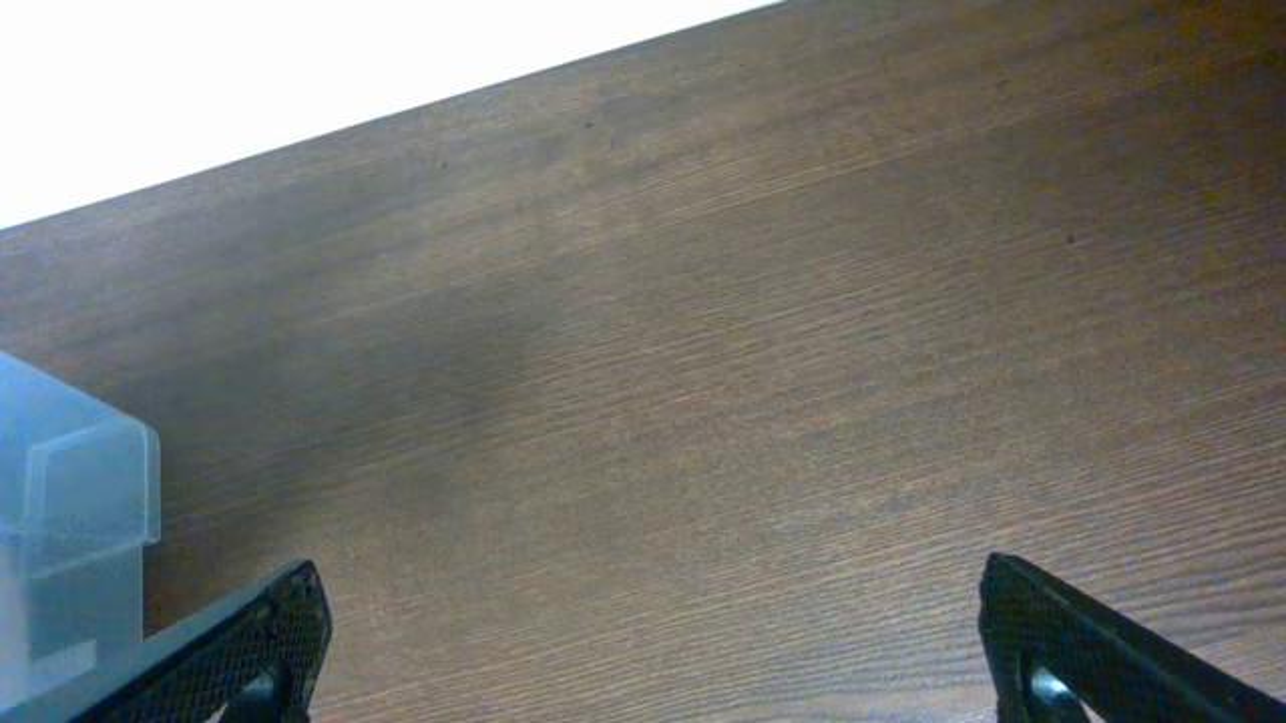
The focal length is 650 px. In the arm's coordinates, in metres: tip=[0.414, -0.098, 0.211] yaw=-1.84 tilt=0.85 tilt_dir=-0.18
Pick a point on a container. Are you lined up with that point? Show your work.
Container: at (77, 450)
Going straight down, the gripper lands at: (686, 630)
Offset right in the picture ≈ -0.338 m
Offset up in the picture ≈ 0.090 m
Picture right, in the arm's axes = (cos(yaw), sin(yaw)) = (cos(-1.84), sin(-1.84)) = (-0.266, -0.964)
Picture up, in the arm's axes = (-sin(yaw), cos(yaw)) = (0.964, -0.266)
Move = offset right · picture right + offset up · picture up = -0.338 · (-0.266, -0.964) + 0.090 · (0.964, -0.266) = (0.177, 0.302) m
New position = tip + move = (0.414, -0.098) + (0.177, 0.302) = (0.591, 0.204) m
Length of the move = √(0.177² + 0.302²) = 0.350 m
Lined up (within 0.02 m)? 0.350 ≥ 0.02, so no
